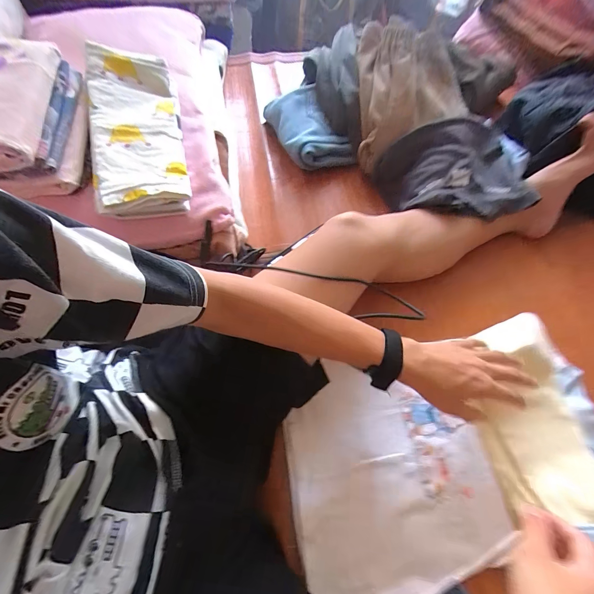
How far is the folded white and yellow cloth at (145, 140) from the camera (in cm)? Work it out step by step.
Edge pixels: (130, 51), (141, 217)
Physical size: about 26.6 cm
Size in the image = sqrt((141 - 130)^2 + (217 - 51)^2) = 166 px
Focal length: about 300 px
Depth = focal length * physical size / size in the image = 300 * 26.6 / 166 = 48.1 cm
